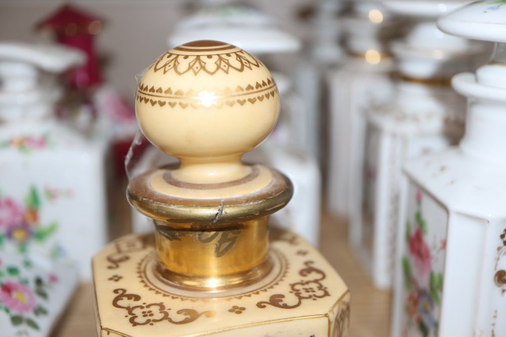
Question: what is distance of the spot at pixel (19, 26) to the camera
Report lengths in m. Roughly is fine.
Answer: 0.41 m.

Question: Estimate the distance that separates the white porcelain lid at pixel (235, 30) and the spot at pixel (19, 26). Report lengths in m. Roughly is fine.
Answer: 0.16 m.

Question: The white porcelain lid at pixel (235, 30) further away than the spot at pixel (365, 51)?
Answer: No.

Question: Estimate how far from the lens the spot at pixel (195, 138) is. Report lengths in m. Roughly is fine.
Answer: 0.20 m.

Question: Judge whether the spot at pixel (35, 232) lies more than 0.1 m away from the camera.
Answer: Yes.

